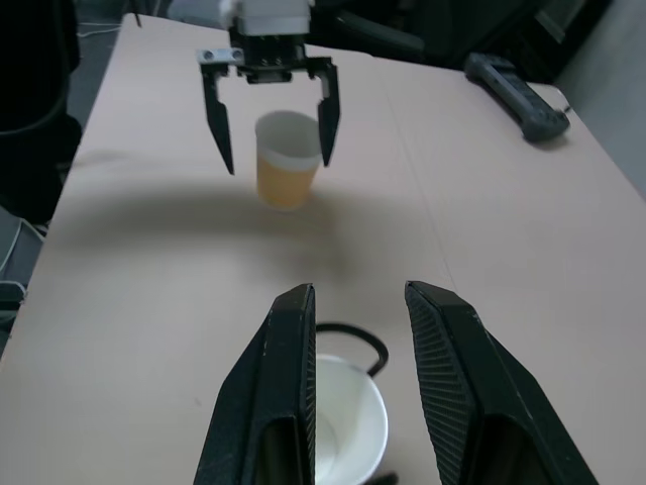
Q1. is the camera less than 0.1 m away from the spot at pixel [460, 306]
[a] Yes [b] No
A1. [a]

Q2. is the camera less than 1.5 m away from the spot at pixel [354, 23]
[a] No [b] Yes
A2. [b]

Q3. is the camera less than 0.11 m away from the spot at pixel [210, 108]
[a] Yes [b] No
A3. [b]

Q4. is the camera less than 0.11 m away from the spot at pixel [286, 376]
[a] Yes [b] No
A4. [a]

Q5. is the camera less than 0.4 m away from the spot at pixel [361, 395]
[a] No [b] Yes
A5. [b]

Q6. is the camera less than 0.8 m away from the spot at pixel [253, 284]
[a] Yes [b] No
A6. [a]

Q7. what depth is the spot at pixel [331, 222] at
[a] 0.302 m [b] 0.142 m [c] 0.439 m [d] 0.207 m
A7. [c]

